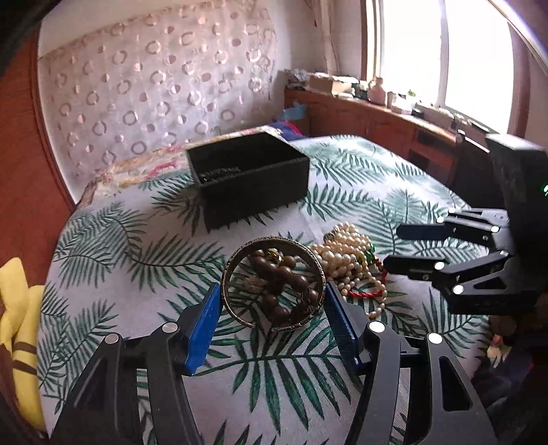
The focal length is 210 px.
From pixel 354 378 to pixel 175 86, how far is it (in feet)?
7.051

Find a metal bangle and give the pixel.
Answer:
(274, 284)

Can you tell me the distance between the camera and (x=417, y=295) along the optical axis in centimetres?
15.8

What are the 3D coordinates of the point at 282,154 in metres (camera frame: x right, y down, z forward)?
(0.012, -0.109, 0.277)

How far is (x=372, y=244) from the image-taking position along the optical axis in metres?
0.206

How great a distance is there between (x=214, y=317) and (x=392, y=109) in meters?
1.611

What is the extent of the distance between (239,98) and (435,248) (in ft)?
6.999

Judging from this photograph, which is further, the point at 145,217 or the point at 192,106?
the point at 192,106

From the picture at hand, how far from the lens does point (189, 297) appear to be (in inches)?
6.55

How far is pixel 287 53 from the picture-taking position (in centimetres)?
162.2

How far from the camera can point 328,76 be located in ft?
4.517

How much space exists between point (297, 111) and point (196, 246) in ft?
6.190

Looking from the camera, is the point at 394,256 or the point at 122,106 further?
the point at 122,106

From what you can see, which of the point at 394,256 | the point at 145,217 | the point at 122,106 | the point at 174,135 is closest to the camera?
the point at 394,256

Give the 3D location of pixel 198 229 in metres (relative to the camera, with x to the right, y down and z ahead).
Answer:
(-0.085, -0.004, 0.230)

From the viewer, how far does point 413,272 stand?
13.1 centimetres

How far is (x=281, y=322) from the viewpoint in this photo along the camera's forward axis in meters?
0.148

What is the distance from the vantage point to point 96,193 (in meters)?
0.793
